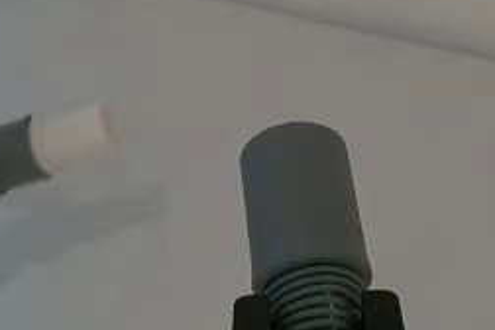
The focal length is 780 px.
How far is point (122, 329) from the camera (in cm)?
34.4
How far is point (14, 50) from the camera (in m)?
0.551
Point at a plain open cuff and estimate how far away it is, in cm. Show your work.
Location: (303, 203)
Opposite edges: (247, 212), (356, 201)
Size in the image = sqrt((356 - 247)**2 + (212 - 201)**2) = 110 px
Real size ~ 2.5 cm
Depth = focal length * real size / size in the image = 780 * 2.5 / 110 = 17.7 cm
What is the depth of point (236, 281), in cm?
35.8
